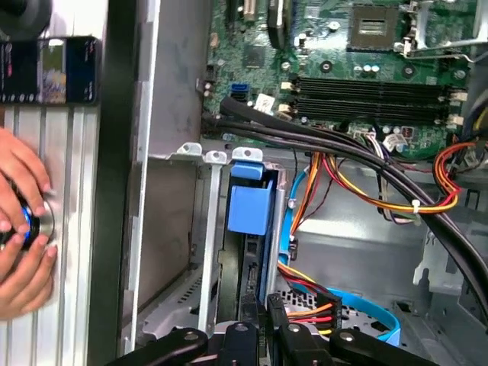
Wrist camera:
(1) Which one's further back, the phone or the small square chip at (255,53)?
1) the phone 2) the small square chip
Solution: 1)
(2) is the small square chip at (255,53) thinner than 11 millimetres across
1) No 2) Yes
Solution: 1)
